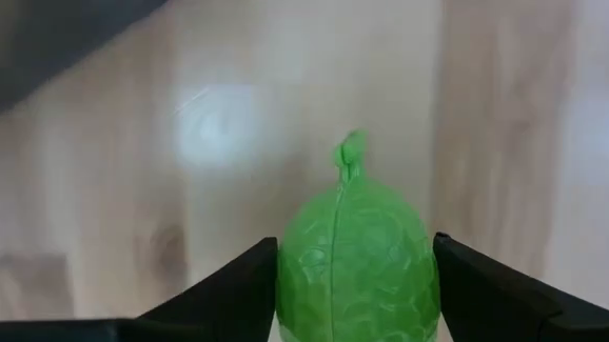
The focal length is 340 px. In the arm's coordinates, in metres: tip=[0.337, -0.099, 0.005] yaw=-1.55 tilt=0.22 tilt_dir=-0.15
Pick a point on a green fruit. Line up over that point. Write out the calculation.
Green fruit: at (357, 276)
Where the gripper would land: (353, 252)
Gap right in the image ~ -0.003 m
Gap up in the image ~ 0.004 m
Image right, in the arm's axes = (cos(yaw), sin(yaw)) = (cos(-1.55), sin(-1.55)) = (0.021, -1.000)
Image up, in the arm's axes = (-sin(yaw), cos(yaw)) = (1.000, 0.021)
Move = gap right * image right + gap up * image up = -0.003 * (0.021, -1.000) + 0.004 * (1.000, 0.021) = (0.004, 0.003) m
Target = tip + move = (0.337, -0.099) + (0.004, 0.003) = (0.341, -0.096) m
Distance to move = sqrt(0.004**2 + 0.003**2) = 0.005 m
Lined up before moving (within 0.02 m)? 0.005 < 0.02, so yes
